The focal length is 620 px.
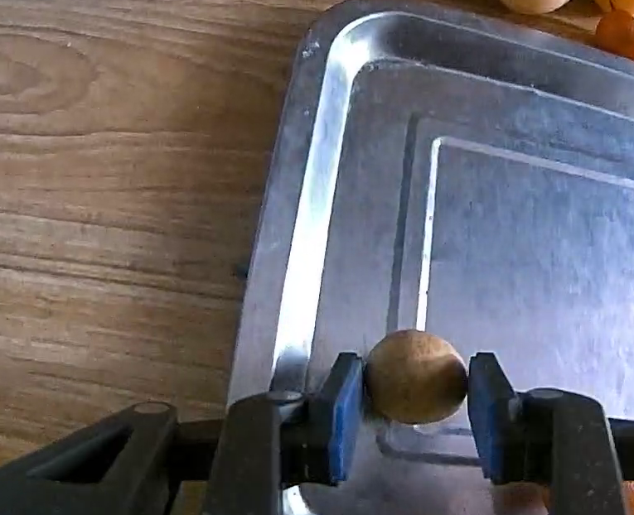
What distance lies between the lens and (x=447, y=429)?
186 mm

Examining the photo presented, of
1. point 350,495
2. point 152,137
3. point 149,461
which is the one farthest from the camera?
point 152,137

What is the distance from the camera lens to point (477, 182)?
0.714 ft

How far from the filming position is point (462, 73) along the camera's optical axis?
230mm

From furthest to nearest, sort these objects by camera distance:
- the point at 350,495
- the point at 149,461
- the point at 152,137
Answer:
1. the point at 152,137
2. the point at 350,495
3. the point at 149,461

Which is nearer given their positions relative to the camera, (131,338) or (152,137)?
(131,338)

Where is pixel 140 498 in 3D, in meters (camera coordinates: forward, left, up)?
(0.074, 0.024, -0.031)

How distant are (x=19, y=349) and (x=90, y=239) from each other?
4.4cm

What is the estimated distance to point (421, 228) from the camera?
0.687ft

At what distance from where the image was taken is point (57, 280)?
18.9cm

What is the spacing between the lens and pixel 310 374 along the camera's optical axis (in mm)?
188

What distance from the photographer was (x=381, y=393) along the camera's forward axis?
15.3 centimetres

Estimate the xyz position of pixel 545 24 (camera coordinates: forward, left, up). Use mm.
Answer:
(244, -99, 103)

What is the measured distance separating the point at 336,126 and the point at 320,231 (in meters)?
0.040

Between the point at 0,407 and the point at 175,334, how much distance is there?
6.4cm

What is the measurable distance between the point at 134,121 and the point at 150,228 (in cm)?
4.1

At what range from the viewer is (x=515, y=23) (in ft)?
0.800

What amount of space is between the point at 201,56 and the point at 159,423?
6.43 inches

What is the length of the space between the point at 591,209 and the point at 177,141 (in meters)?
0.157

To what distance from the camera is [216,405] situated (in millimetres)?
183

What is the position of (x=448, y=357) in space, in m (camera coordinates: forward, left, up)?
(0.150, -0.033, -0.025)
